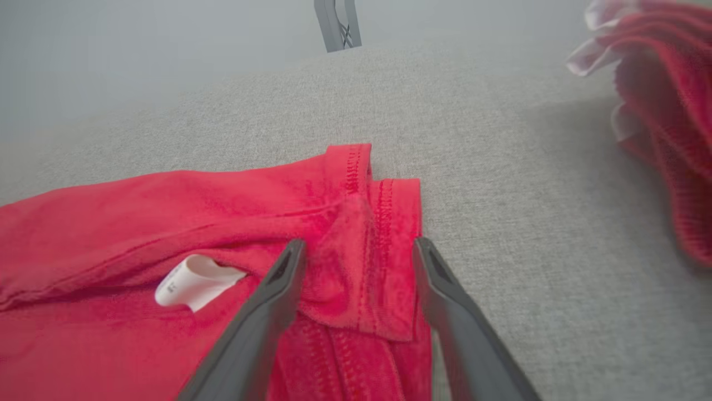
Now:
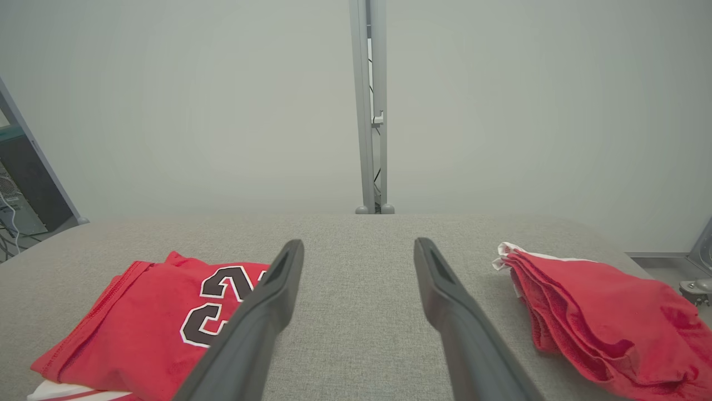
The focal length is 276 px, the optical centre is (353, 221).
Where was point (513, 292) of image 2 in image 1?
[607, 132]
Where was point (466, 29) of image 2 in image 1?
out of view
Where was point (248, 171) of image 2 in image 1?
[152, 37]
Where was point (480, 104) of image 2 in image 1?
out of view
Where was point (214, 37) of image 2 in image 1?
out of view
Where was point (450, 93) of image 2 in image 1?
out of view
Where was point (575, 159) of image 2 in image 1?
out of view
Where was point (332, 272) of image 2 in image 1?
[229, 153]
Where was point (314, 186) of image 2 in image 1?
[251, 41]
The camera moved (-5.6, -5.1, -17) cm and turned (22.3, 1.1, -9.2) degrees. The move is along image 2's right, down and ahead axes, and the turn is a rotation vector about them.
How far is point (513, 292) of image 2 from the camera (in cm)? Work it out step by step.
Match in image 1: (607, 132)
Lens distortion: too large to triangulate
Depth by eye ≈ 30.9 cm
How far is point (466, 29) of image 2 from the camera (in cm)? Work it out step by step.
Match in image 1: out of view, so can't triangulate
Depth by eye ≈ 58.9 cm
